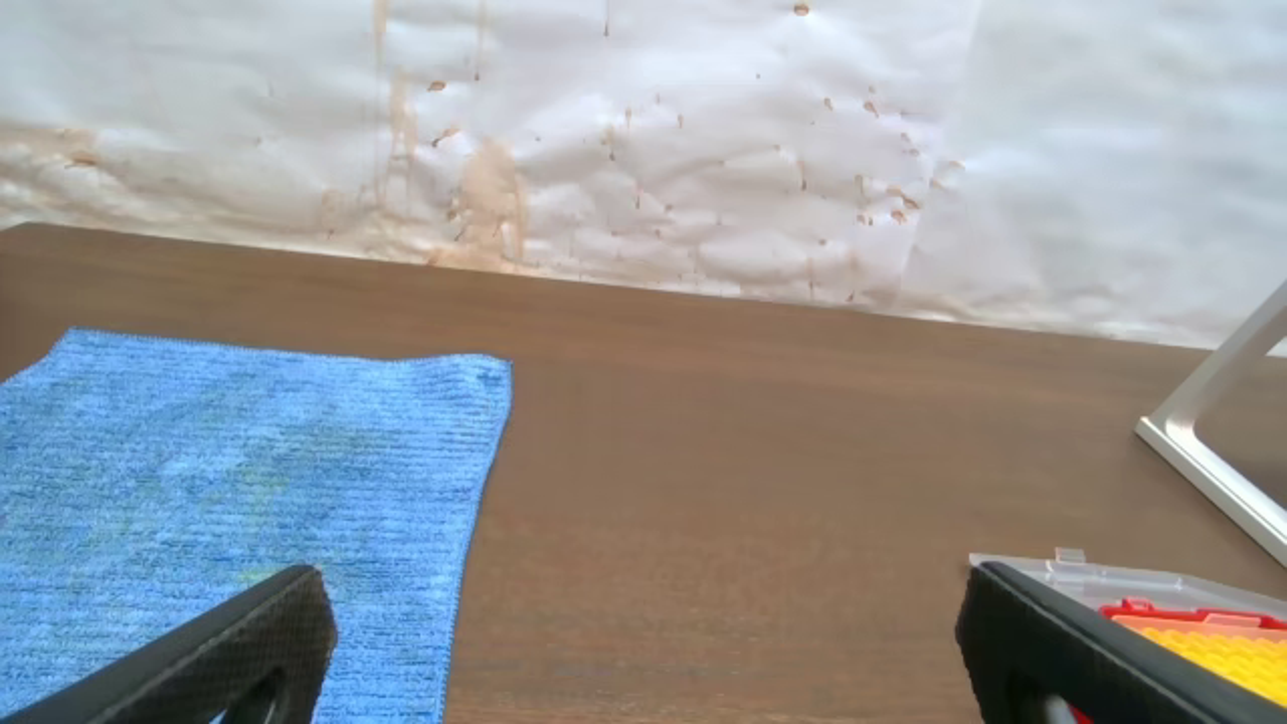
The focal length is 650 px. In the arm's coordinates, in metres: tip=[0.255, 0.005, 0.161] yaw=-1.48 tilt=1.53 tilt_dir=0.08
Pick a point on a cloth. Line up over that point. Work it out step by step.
Cloth: pixel (212, 463)
Going straight down, the gripper lands: below the picture
Error right in the picture: about -0.220 m
Error up in the picture: about 0.200 m
Picture right, in the arm's axes = (cos(yaw), sin(yaw)) = (cos(-1.48), sin(-1.48)) = (0.091, -0.996)
Picture up, in the arm's axes = (-sin(yaw), cos(yaw)) = (0.996, 0.091)
Move = error right * picture right + error up * picture up = -0.220 * (0.091, -0.996) + 0.200 * (0.996, 0.091) = (0.179, 0.237) m
New position = tip + move = (0.255, 0.005) + (0.179, 0.237) = (0.434, 0.242) m
Length of the move = sqrt(0.179^2 + 0.237^2) = 0.297 m
Lined up to begin with (within 0.02 m)? 0.297 >= 0.02, so no
